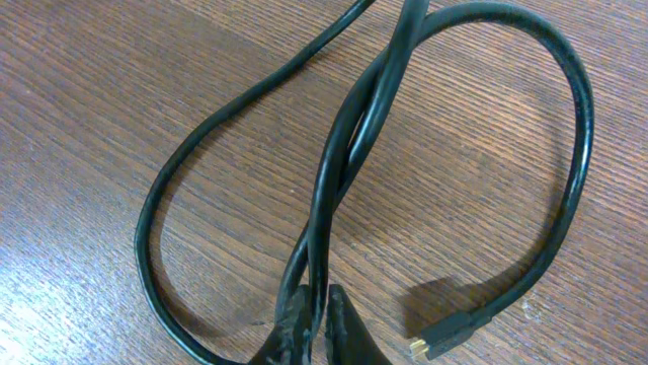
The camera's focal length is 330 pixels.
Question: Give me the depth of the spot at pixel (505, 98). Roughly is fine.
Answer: I'd say 16 centimeters.

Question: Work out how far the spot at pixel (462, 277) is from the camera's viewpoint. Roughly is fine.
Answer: Around 14 centimeters.

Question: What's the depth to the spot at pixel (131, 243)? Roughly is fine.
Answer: Looks like 16 centimeters.

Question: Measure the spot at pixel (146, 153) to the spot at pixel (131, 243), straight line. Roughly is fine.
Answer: I get 5 centimeters.

